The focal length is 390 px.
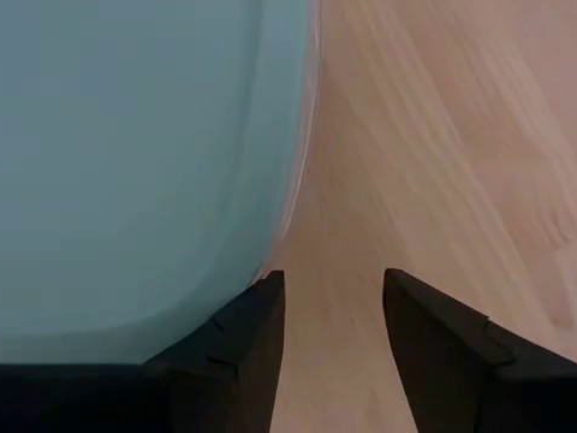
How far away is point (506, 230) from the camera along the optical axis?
6.33 inches

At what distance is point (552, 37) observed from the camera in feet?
0.564

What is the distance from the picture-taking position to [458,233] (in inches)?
6.31

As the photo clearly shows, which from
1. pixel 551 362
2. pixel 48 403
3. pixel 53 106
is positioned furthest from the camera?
pixel 53 106

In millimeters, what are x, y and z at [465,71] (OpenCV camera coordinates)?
(78, -64, 170)

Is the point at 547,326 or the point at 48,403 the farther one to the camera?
the point at 547,326

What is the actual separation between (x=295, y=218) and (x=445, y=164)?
0.068m

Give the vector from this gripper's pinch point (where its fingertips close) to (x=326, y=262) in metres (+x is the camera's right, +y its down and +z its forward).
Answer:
(0.004, -0.001, 0.050)

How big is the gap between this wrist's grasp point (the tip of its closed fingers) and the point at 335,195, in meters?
0.061

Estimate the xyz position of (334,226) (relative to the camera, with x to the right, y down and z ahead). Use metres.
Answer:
(0.019, 0.004, 0.161)

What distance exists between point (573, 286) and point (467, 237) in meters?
0.048

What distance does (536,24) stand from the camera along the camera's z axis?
0.173 m

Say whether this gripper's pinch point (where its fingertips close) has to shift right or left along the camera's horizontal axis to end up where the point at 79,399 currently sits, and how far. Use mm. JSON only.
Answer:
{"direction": "left", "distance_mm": 30}

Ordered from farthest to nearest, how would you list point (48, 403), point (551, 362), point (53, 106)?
point (53, 106), point (551, 362), point (48, 403)

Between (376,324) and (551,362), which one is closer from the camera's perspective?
(551,362)

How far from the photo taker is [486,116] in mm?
167

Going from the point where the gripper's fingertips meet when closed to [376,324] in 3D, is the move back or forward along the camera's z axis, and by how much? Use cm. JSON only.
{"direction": "forward", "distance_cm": 4.7}

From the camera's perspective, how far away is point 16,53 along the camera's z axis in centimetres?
15.6

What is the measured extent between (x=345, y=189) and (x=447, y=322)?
0.316 ft

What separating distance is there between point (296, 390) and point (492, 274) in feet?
0.303

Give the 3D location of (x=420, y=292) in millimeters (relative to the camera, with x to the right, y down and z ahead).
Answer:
(30, 17, 87)

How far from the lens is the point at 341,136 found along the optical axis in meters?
0.166

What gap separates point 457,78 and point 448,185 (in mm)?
48

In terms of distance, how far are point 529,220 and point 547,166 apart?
25mm

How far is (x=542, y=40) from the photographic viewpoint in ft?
0.564

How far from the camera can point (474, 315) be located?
7.5 centimetres

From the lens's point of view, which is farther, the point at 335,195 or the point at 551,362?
the point at 335,195
